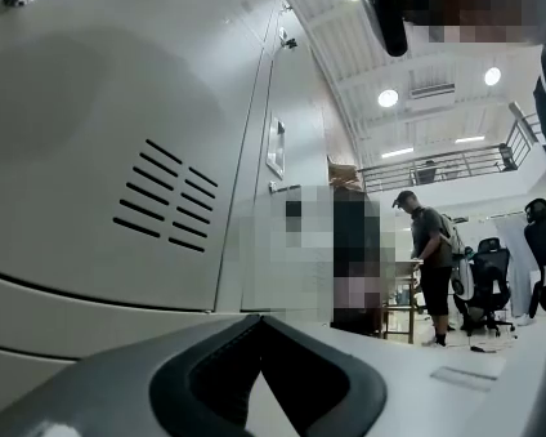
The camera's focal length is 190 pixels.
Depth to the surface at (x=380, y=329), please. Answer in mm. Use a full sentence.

In camera coordinates, the surface at (x=380, y=329) has a depth of 1557 mm.

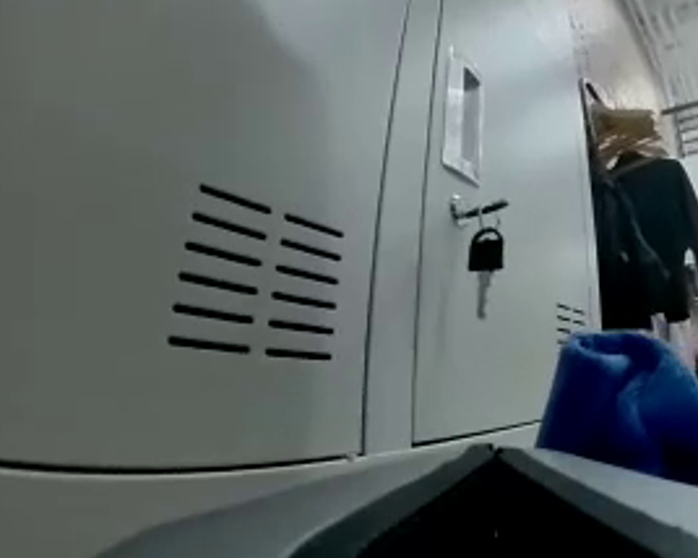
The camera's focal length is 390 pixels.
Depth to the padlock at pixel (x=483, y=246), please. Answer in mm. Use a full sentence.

In camera coordinates, the padlock at pixel (x=483, y=246) has a depth of 204 mm.

